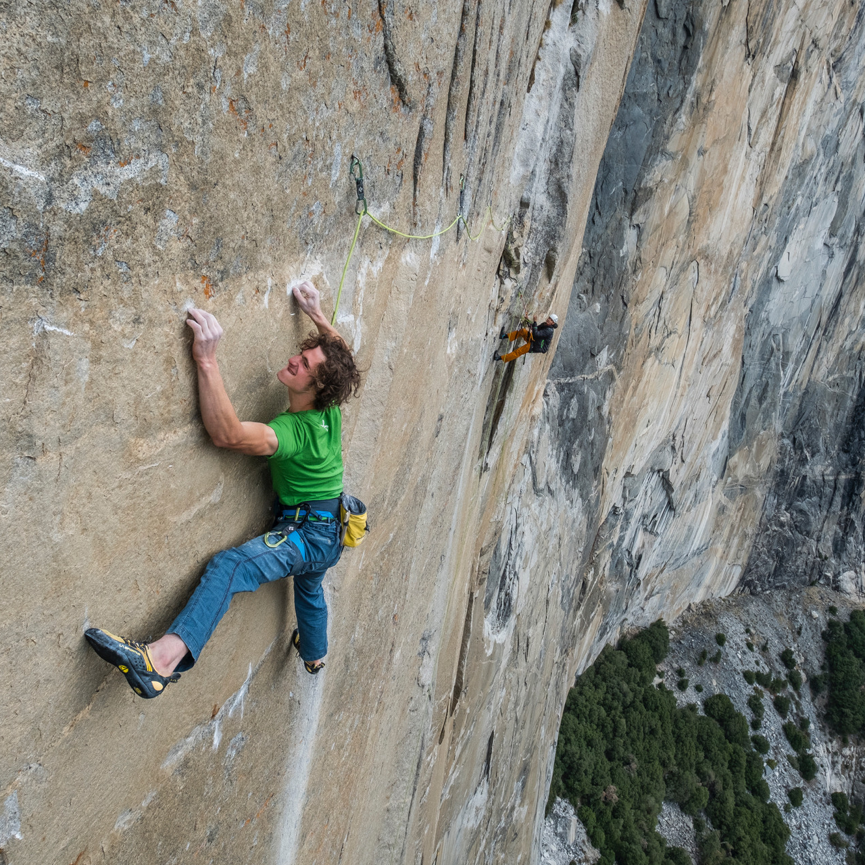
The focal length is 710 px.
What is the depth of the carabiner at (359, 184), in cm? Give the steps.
Edges: (353, 155), (362, 215)
Physical span ≈ 25.7 cm
Apparent span = √((362 - 353)² + (215 - 155)²) = 61 px
Distance = focal length · physical span / apparent span = 710 · 25.7 / 61 = 299.1 cm
